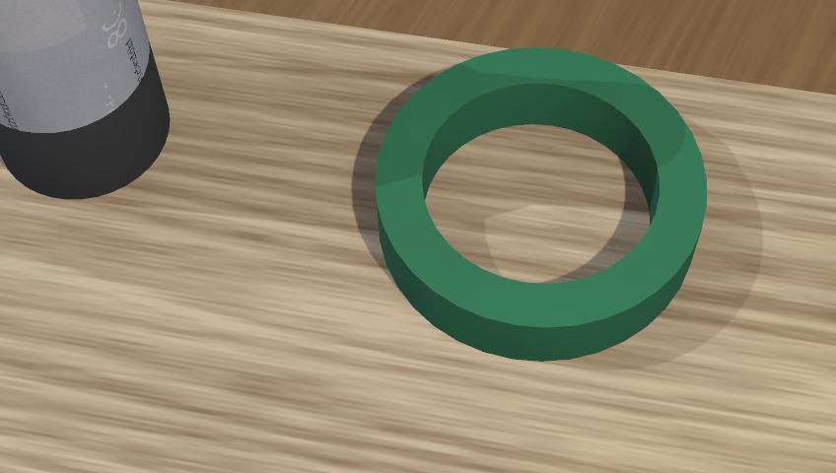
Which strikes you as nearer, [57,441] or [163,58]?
[57,441]

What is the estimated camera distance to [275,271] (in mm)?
457

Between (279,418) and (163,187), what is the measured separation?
3.76 inches

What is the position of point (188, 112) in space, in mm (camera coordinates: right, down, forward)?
(-81, -44, 490)

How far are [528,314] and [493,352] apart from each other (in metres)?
0.025

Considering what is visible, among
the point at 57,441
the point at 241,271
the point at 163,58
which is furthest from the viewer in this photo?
the point at 163,58

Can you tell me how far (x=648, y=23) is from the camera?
0.830m

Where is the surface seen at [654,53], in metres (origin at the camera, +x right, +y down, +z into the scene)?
(0.139, -0.108, 0.819)

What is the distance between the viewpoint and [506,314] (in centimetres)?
42.1

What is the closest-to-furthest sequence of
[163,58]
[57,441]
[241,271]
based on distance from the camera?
[57,441], [241,271], [163,58]

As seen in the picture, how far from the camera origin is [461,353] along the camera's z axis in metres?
0.441

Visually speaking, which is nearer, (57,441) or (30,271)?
(57,441)

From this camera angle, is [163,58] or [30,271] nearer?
[30,271]

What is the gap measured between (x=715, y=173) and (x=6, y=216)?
24.1 centimetres

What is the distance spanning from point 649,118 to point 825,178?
67 mm

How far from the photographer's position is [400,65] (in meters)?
0.499

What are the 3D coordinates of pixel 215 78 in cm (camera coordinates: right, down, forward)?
(-7.2, -5.7, 49.7)

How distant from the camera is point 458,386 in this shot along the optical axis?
17.14 inches

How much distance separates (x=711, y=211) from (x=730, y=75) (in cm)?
36.4

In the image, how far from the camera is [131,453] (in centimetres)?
42.6

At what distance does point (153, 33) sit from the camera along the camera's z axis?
19.99 inches

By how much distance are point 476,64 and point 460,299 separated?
0.089m

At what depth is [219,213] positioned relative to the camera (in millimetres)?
469
